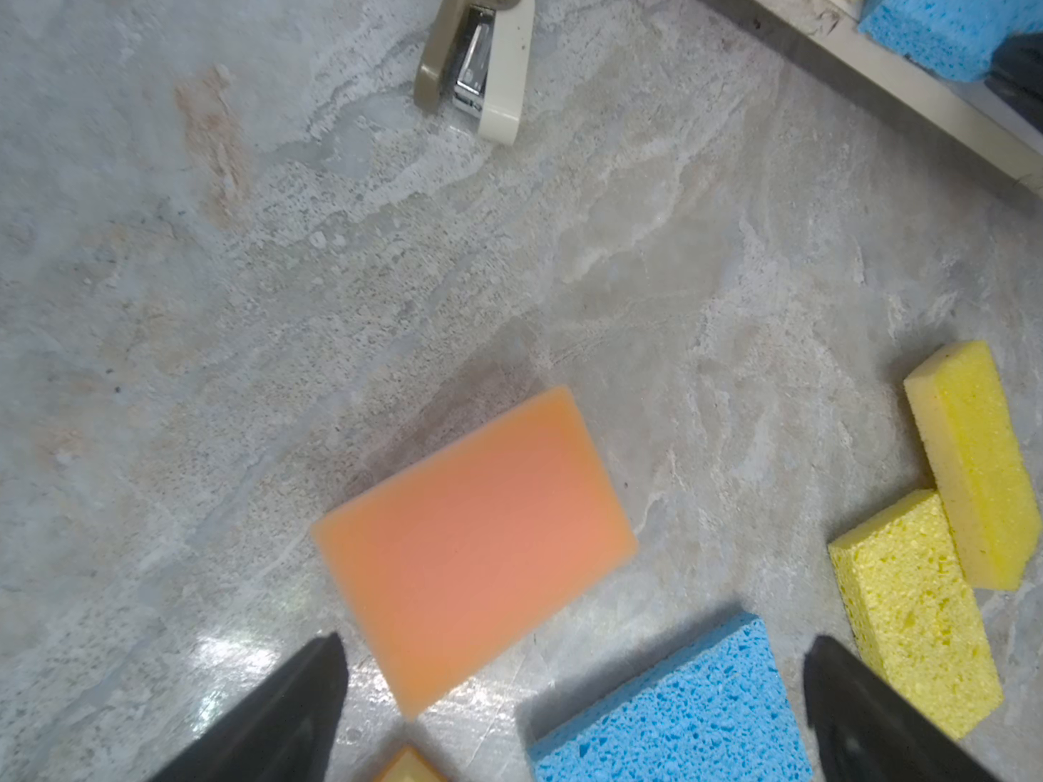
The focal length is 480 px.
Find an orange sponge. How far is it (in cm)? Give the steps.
Pixel: (463, 550)
Opposite edges: (431, 455), (530, 630)
Apparent size = sqrt((530 - 431)**2 + (630 - 455)**2) = 201 px
Physical size ~ 7.0 cm
Depth = focal length * physical size / apparent size = 480 * 7.0 / 201 = 16.7 cm
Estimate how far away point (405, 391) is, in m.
0.20
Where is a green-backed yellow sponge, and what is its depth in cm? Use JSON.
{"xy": [914, 613], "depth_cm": 25.5}
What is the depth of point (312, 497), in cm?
18.2
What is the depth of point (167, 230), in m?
0.17
